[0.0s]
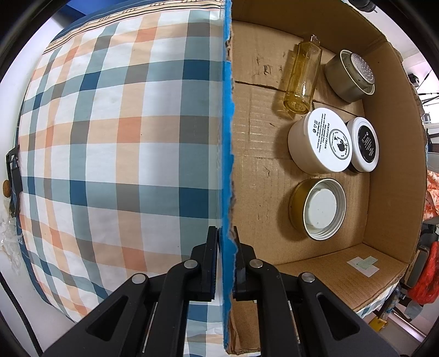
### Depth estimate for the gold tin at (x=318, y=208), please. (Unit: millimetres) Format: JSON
{"answer_mm": 181}

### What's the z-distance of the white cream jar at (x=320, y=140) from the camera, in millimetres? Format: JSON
{"answer_mm": 155}

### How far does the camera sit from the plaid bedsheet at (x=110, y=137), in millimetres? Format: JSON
{"answer_mm": 192}

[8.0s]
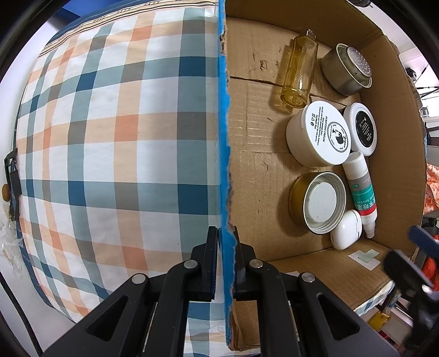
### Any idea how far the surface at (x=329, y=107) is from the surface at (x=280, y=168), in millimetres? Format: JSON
{"answer_mm": 103}

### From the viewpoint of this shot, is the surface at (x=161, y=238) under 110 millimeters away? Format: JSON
{"answer": false}

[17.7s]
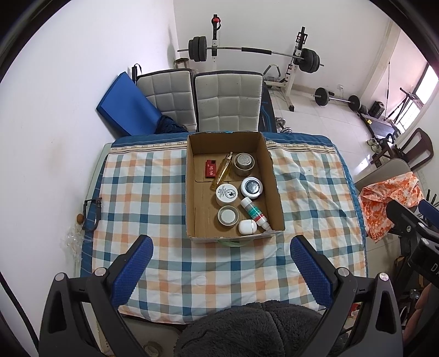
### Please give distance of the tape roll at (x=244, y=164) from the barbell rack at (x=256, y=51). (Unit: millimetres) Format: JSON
{"answer_mm": 2059}

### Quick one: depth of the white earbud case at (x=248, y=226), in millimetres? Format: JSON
{"answer_mm": 506}

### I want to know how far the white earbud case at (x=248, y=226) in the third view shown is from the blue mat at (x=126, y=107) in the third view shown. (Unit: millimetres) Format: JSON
{"answer_mm": 983}

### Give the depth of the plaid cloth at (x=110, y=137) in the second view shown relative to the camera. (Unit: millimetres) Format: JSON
{"answer_mm": 190}

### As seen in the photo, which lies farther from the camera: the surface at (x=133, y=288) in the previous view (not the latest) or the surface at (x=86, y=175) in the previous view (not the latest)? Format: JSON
{"answer": "surface at (x=86, y=175) in the previous view (not the latest)"}

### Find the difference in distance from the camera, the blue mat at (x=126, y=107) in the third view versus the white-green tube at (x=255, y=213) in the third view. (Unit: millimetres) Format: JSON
{"answer_mm": 337}

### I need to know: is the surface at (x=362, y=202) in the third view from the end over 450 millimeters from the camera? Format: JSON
{"answer": false}

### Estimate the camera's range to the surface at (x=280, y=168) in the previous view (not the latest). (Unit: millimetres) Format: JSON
{"answer_mm": 207}

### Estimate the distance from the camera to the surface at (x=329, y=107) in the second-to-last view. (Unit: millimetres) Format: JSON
{"answer_mm": 153}

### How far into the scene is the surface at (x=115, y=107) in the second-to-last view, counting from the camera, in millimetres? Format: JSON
{"answer_mm": 187}

